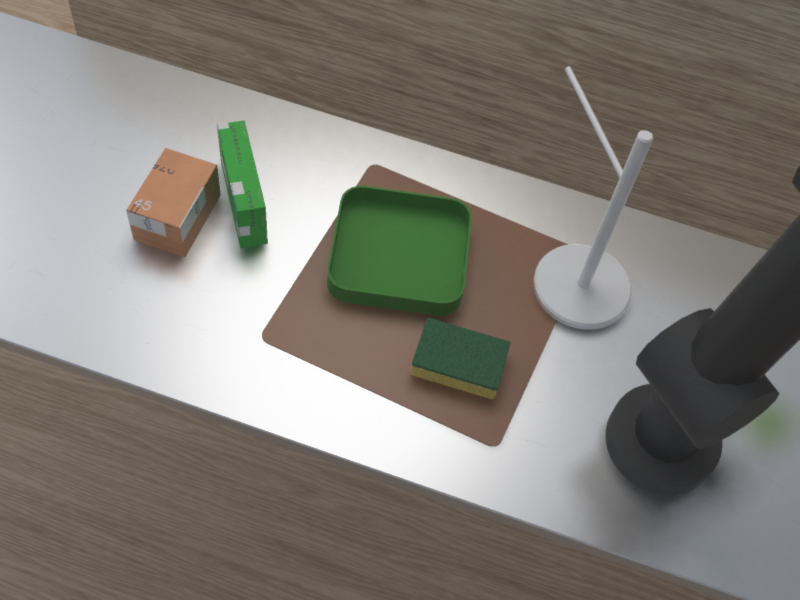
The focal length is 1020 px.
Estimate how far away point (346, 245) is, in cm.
142.6
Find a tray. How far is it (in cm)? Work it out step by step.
Position in the image: (399, 250)
Edges: (333, 241), (466, 260)
Apparent size = √((466 − 333)² + (260 − 241)²) = 134 px
Physical size ≈ 18.9 cm
Distance = focal length × physical size ÷ apparent size = 1020 × 18.9 ÷ 134 = 143.9 cm
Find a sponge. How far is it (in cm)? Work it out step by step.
Position in the image: (460, 358)
Edges: (418, 345), (502, 370)
Apparent size = √((502 − 418)² + (370 − 345)²) = 88 px
Physical size ≈ 11.3 cm
Distance = focal length × physical size ÷ apparent size = 1020 × 11.3 ÷ 88 = 131.0 cm
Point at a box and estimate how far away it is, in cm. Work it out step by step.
Position in the image: (242, 184)
Edges: (229, 122), (257, 245)
Apparent size = √((257 − 229)² + (245 − 122)²) = 126 px
Physical size ≈ 17.6 cm
Distance = focal length × physical size ÷ apparent size = 1020 × 17.6 ÷ 126 = 142.5 cm
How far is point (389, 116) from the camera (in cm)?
192.2
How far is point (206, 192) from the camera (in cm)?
139.9
